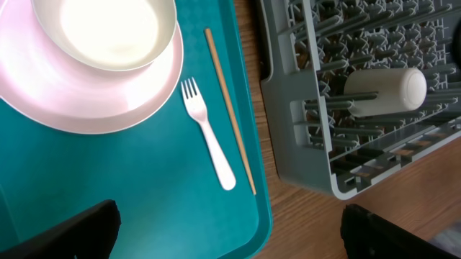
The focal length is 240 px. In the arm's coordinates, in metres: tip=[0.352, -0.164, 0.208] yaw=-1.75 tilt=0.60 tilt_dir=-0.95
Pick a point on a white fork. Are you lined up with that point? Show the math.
White fork: pixel (196, 106)
Spot straight below the gripper: (156, 150)
Offset right in the image ~ 0.048 m
Offset up in the image ~ 0.054 m
Image right, in the arm's axes = (cos(yaw), sin(yaw)) = (cos(-1.75), sin(-1.75)) = (-0.178, -0.984)
Image up, in the arm's axes = (-sin(yaw), cos(yaw)) = (0.984, -0.178)
Move = offset right * image right + offset up * image up = 0.048 * (-0.178, -0.984) + 0.054 * (0.984, -0.178) = (0.045, -0.057) m
Target = tip + move = (0.352, -0.164) + (0.045, -0.057) = (0.397, -0.221) m
Length of the move = sqrt(0.045**2 + (-0.057)**2) = 0.073 m
Lined up (within 0.02 m)? 0.073 >= 0.02, so no
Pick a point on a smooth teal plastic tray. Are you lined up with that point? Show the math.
Smooth teal plastic tray: pixel (141, 166)
Spot straight below the gripper: (156, 150)
Offset right in the image ~ -0.017 m
Offset up in the image ~ -0.018 m
Image right, in the arm's axes = (cos(yaw), sin(yaw)) = (cos(-1.75), sin(-1.75)) = (-0.178, -0.984)
Image up, in the arm's axes = (-sin(yaw), cos(yaw)) = (0.984, -0.178)
Move = offset right * image right + offset up * image up = -0.017 * (-0.178, -0.984) + (-0.018) * (0.984, -0.178) = (-0.015, 0.020) m
Target = tip + move = (0.352, -0.164) + (-0.015, 0.020) = (0.337, -0.144) m
Length of the move = sqrt((-0.015)**2 + 0.020**2) = 0.025 m
Lined up (within 0.02 m)? 0.025 >= 0.02, so no
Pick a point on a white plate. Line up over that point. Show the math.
White plate: pixel (82, 99)
Spot straight below the gripper: (156, 150)
Offset right in the image ~ -0.077 m
Offset up in the image ~ 0.059 m
Image right, in the arm's axes = (cos(yaw), sin(yaw)) = (cos(-1.75), sin(-1.75)) = (-0.178, -0.984)
Image up, in the arm's axes = (-sin(yaw), cos(yaw)) = (0.984, -0.178)
Move = offset right * image right + offset up * image up = -0.077 * (-0.178, -0.984) + 0.059 * (0.984, -0.178) = (0.072, 0.065) m
Target = tip + move = (0.352, -0.164) + (0.072, 0.065) = (0.424, -0.099) m
Length of the move = sqrt(0.072**2 + 0.065**2) = 0.097 m
Lined up to begin with (within 0.02 m)? 0.097 >= 0.02, so no
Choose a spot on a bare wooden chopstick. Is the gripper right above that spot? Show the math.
Bare wooden chopstick: pixel (209, 34)
Spot straight below the gripper: (156, 150)
Offset right in the image ~ 0.065 m
Offset up in the image ~ 0.148 m
Image right, in the arm's axes = (cos(yaw), sin(yaw)) = (cos(-1.75), sin(-1.75)) = (-0.178, -0.984)
Image up, in the arm's axes = (-sin(yaw), cos(yaw)) = (0.984, -0.178)
Move = offset right * image right + offset up * image up = 0.065 * (-0.178, -0.984) + 0.148 * (0.984, -0.178) = (0.134, -0.090) m
Target = tip + move = (0.352, -0.164) + (0.134, -0.090) = (0.486, -0.254) m
Length of the move = sqrt(0.134**2 + (-0.090)**2) = 0.161 m
Lined up (within 0.02 m)? 0.161 >= 0.02, so no
